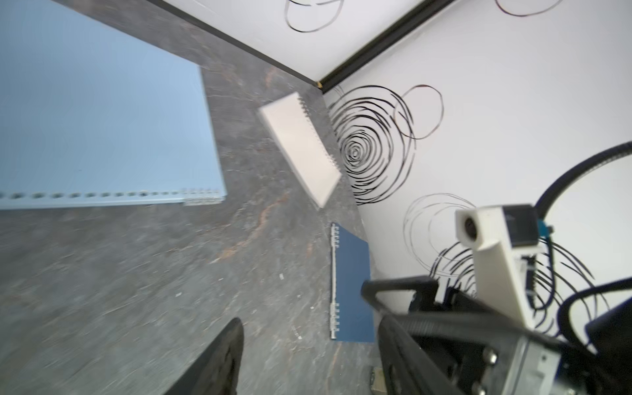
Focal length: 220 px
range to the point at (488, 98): 482 millimetres
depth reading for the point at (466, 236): 192 millimetres
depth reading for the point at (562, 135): 429 millimetres
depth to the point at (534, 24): 431 millimetres
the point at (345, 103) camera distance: 666 millimetres
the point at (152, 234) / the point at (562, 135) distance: 693 millimetres
